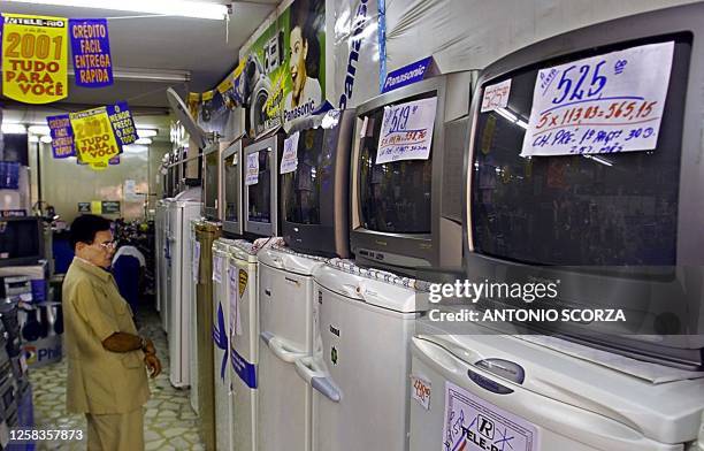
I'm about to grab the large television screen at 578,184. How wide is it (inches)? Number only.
14.9
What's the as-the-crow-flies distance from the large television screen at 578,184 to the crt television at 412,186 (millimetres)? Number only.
536
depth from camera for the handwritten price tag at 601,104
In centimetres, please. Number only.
120.1
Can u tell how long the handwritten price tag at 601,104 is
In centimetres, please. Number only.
27.8
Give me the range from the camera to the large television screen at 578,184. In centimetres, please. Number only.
123.8
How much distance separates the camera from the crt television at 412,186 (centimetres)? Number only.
171.1
